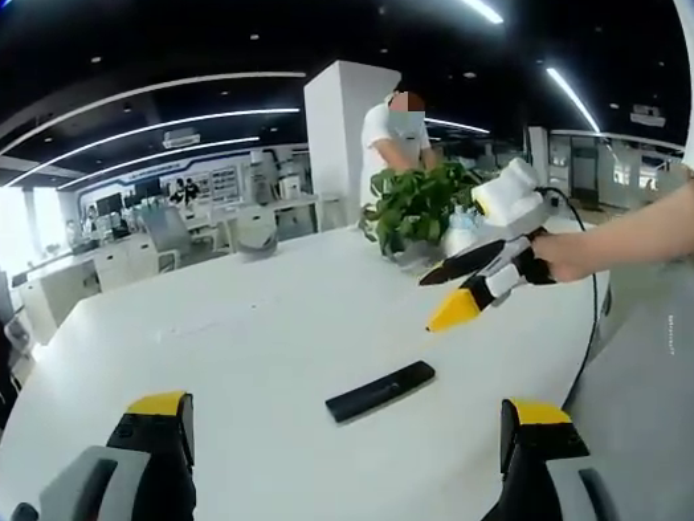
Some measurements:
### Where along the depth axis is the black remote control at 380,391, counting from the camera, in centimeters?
About 32.2 cm

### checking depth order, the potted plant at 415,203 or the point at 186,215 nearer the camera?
The potted plant at 415,203

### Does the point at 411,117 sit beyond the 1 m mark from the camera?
Yes

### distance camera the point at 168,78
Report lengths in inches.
About 96.1 in

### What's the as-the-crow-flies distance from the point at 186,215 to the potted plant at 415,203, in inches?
About 113.5 in

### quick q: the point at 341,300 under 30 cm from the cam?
No

